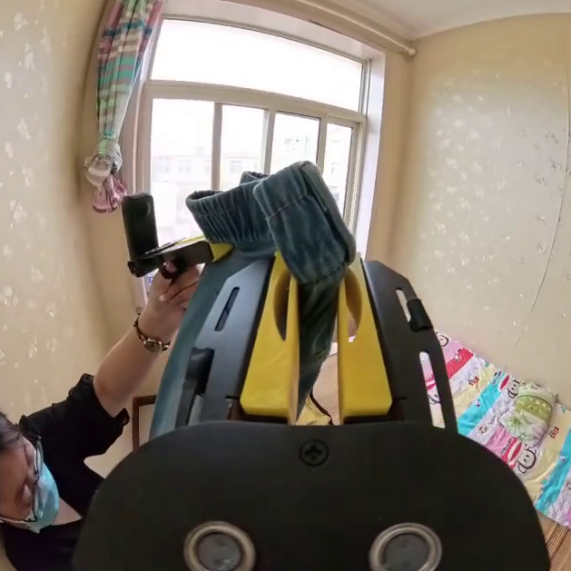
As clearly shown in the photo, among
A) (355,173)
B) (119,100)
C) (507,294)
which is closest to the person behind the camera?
(119,100)

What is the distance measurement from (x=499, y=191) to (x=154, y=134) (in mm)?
2402

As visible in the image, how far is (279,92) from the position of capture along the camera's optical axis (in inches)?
63.96

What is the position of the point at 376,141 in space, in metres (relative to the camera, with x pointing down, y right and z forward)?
(-1.251, 0.774, 1.900)

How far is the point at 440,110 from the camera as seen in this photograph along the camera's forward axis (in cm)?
149.8

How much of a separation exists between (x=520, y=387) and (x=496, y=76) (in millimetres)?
2213

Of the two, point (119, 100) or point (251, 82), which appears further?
point (251, 82)

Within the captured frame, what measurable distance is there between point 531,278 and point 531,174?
2.248 feet

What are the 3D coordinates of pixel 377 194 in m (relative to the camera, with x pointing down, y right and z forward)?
(-0.802, 0.810, 2.077)

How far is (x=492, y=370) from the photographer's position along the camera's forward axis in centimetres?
143.5

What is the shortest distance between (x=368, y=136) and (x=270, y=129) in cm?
92.7

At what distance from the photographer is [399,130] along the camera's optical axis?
73.39 inches

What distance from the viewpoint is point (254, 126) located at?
166.2 cm

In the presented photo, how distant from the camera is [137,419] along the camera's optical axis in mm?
1824

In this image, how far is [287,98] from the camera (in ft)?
5.353

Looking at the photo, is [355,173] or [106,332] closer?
[106,332]

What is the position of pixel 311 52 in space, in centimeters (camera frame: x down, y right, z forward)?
(-191.1, 16.1, 154.8)

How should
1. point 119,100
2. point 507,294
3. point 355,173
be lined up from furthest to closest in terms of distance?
1. point 355,173
2. point 507,294
3. point 119,100

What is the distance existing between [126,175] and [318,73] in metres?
1.685

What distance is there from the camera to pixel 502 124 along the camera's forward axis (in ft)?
3.584

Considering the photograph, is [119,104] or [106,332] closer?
[119,104]

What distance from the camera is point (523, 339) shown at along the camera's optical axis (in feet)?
4.150

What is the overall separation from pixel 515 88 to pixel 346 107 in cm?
141.7
